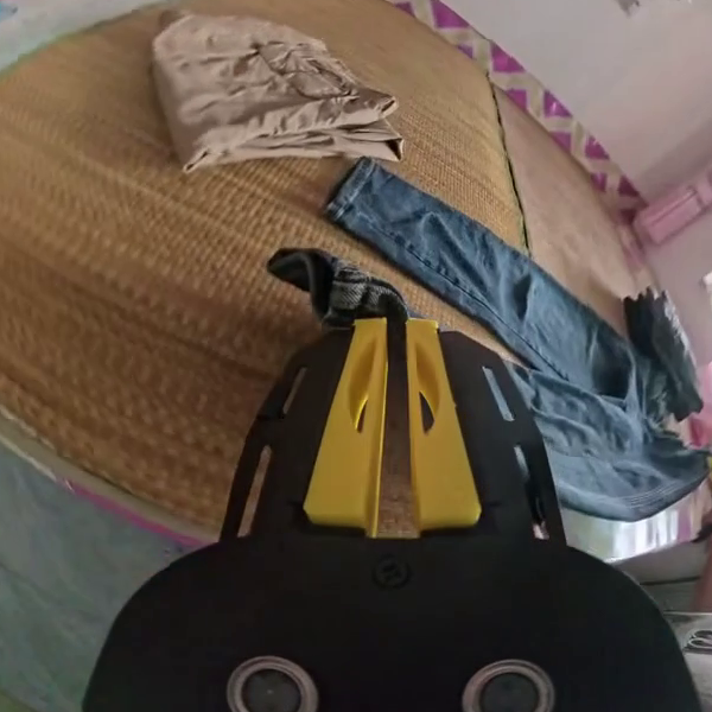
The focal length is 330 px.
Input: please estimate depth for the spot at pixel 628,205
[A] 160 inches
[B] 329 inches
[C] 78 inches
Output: [C] 78 inches
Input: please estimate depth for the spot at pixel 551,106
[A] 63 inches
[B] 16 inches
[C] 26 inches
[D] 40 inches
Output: [A] 63 inches
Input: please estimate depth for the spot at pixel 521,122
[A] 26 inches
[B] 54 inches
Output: [B] 54 inches
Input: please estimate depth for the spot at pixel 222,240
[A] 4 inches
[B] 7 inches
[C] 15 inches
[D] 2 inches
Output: [C] 15 inches
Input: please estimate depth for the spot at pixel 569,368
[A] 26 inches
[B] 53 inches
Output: [A] 26 inches
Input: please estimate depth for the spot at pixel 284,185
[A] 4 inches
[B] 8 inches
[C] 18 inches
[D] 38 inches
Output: [C] 18 inches
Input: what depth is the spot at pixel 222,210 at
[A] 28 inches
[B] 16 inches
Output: [B] 16 inches
